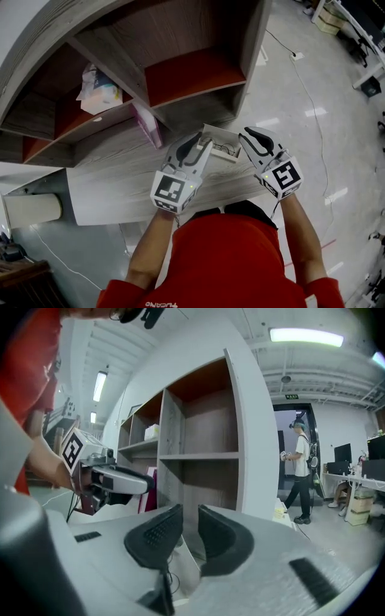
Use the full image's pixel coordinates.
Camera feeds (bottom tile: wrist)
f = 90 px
1. Give me the depth of the point at (x=175, y=391). In cm, please. Roughly is fine.
33
2. For this photo, is the point at (x=188, y=427) or the point at (x=141, y=384) closer to the camera?
point at (x=188, y=427)
3. what is distance of the point at (x=131, y=433) to the camera
In cm, please. Roughly is fine.
49
4. which is nearer, the point at (x=219, y=488) or the point at (x=187, y=448)
point at (x=219, y=488)
5. how about the point at (x=211, y=390), is it farther than 70 centimetres from the camera
Nope.
6. The point at (x=141, y=384) is how far from the point at (x=219, y=488) (cm)? Roughly is fine.
136
